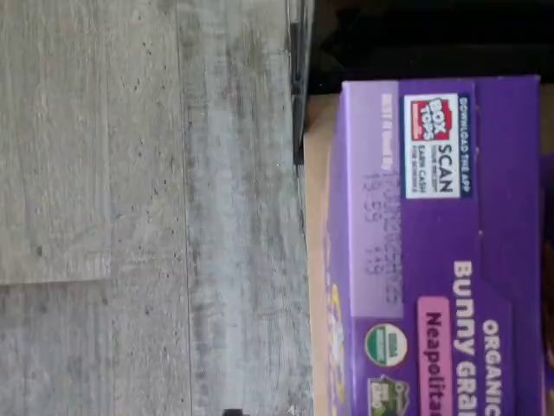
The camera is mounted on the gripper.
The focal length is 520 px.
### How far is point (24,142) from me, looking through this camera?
40.0 cm

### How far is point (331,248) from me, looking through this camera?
17.0 cm

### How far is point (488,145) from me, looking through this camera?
12.4 cm

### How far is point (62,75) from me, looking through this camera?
40.4 cm

